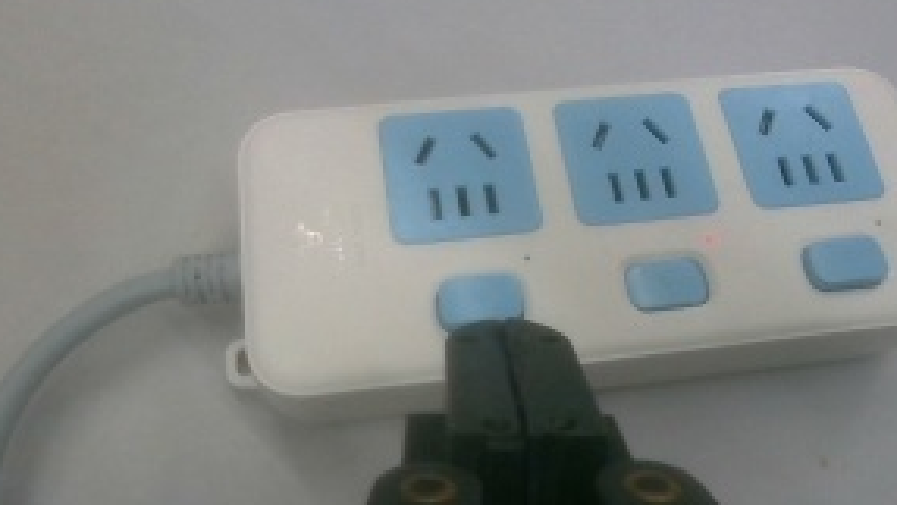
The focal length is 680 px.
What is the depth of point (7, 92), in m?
0.192
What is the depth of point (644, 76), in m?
0.204
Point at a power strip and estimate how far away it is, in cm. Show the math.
Location: (704, 221)
Edges: (583, 90), (609, 384)
Size in pixels = sqrt((609 - 583)^2 + (384 - 90)^2) = 295 px
Real size: about 7.2 cm
Distance from the camera = focal length * real size / size in pixels = 680 * 7.2 / 295 = 16.6 cm
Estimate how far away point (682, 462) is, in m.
0.167
